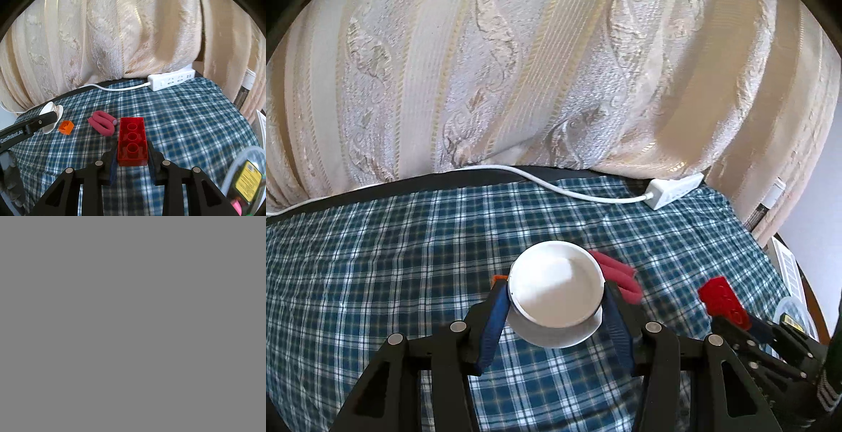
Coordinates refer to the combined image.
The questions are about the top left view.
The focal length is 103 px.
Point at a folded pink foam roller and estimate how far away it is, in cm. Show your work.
Location: (103, 123)
Edges: (96, 131), (110, 114)
Size in the image = sqrt((110 - 96)^2 + (131 - 114)^2) = 22 px
Real size ≈ 4.6 cm
Depth = focal length * real size / size in the image = 103 * 4.6 / 22 = 21.5 cm
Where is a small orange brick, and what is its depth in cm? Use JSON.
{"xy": [66, 127], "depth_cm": 21.4}
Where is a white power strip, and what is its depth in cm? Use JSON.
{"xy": [171, 79], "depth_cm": 28.7}
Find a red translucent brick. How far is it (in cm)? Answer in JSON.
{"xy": [132, 141], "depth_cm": 10.5}
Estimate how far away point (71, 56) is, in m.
0.27
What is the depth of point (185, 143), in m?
0.17
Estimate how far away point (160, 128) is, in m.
0.20
